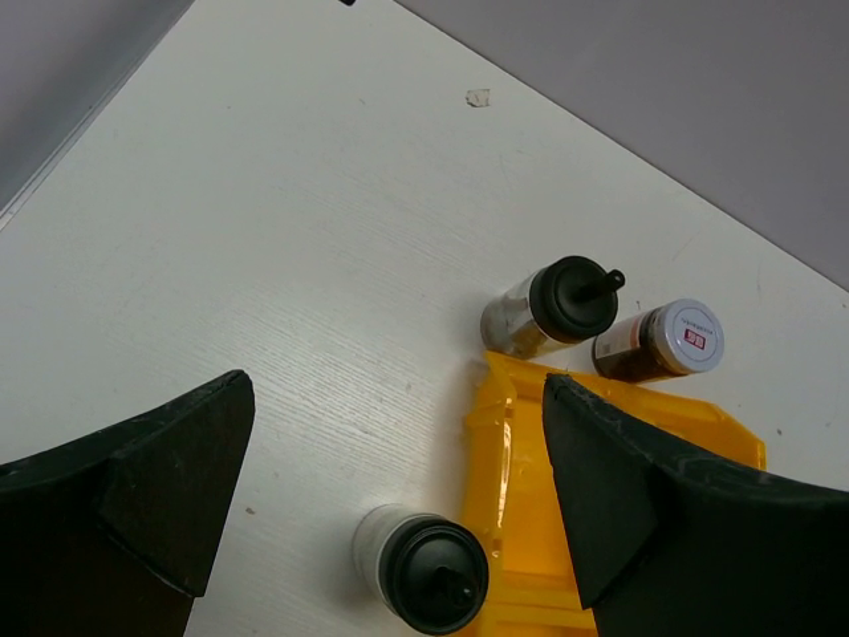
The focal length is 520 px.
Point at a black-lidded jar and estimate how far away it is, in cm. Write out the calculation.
Pixel: (564, 304)
Endpoints: (535, 272), (571, 345)
Size in pixels = √((571 - 535)² + (345 - 272)²) = 81 px
Real size ≈ 5.9 cm
Depth = focal length · real size / size in pixels = 520 · 5.9 / 81 = 37.9 cm
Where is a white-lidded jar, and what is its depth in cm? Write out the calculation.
Pixel: (677, 339)
Endpoints: (595, 367), (721, 325)
Size in pixels = √((721 - 595)² + (367 - 325)²) = 133 px
Real size ≈ 11.1 cm
Depth = focal length · real size / size in pixels = 520 · 11.1 / 133 = 43.4 cm
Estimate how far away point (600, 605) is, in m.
0.10
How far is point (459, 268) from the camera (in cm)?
47.6
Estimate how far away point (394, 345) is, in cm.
43.9
